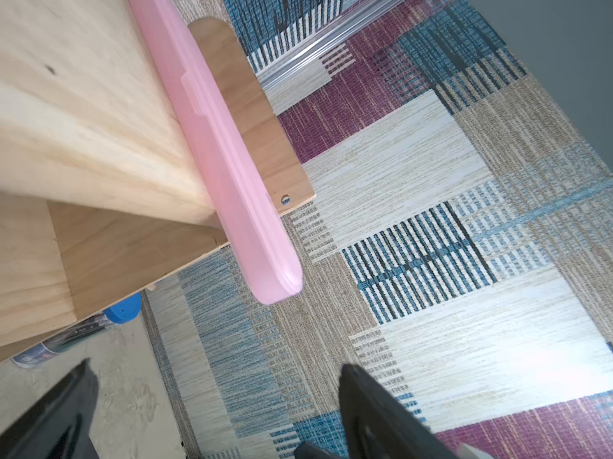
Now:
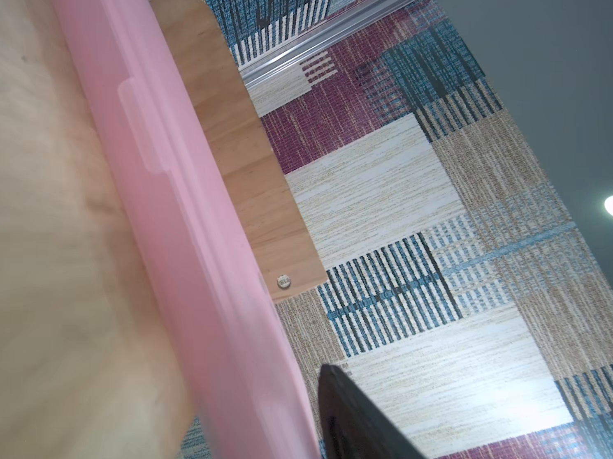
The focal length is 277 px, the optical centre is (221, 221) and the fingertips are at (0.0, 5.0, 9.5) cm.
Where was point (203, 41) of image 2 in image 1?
[222, 46]
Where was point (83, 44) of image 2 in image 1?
[157, 52]
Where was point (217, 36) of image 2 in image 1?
[232, 41]
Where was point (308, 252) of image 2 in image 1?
[299, 179]
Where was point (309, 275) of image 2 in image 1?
[303, 194]
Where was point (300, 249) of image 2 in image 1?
[294, 176]
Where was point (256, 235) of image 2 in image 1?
[263, 171]
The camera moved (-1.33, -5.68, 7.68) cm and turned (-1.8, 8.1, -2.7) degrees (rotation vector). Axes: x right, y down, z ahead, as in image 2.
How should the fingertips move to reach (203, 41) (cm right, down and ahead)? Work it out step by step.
Same point in image 1: (222, 46)
Lens distortion: small, but non-square pixels can throw off triangulation
Depth by eye ~ 17.5 cm
Right of the camera ~ -1.1 cm
Down from the camera ~ -10.7 cm
From the fingertips = (right, down, depth) - fingertips = (-1.1, -10.7, 17.5) - (0.0, 5.0, 9.5) = (-1.1, -15.7, 8.0) cm
Would the fingertips close on that exact spot? no
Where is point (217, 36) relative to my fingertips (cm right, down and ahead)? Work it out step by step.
Same point in image 1: (232, 41)
Lens distortion: small, but non-square pixels can throw off triangulation
Depth by eye ~ 17.6 cm
Right of the camera ~ -0.2 cm
Down from the camera ~ -11.1 cm
From the fingertips = (right, down, depth) - fingertips = (-0.2, -11.1, 17.6) - (0.0, 5.0, 9.5) = (-0.2, -16.1, 8.1) cm
Would the fingertips close on that exact spot? no
